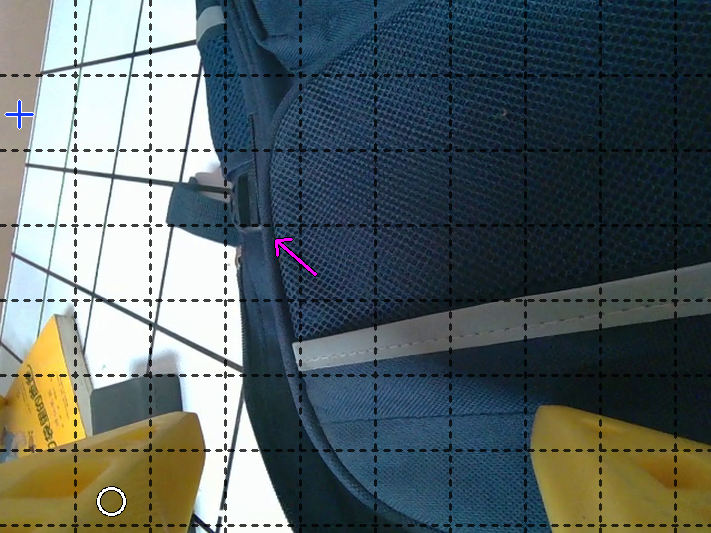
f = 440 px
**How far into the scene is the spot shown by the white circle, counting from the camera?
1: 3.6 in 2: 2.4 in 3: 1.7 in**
2: 2.4 in

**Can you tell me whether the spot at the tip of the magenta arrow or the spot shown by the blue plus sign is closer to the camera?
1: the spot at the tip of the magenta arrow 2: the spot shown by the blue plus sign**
1: the spot at the tip of the magenta arrow

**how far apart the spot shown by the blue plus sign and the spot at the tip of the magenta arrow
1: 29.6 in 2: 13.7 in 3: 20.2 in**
3: 20.2 in

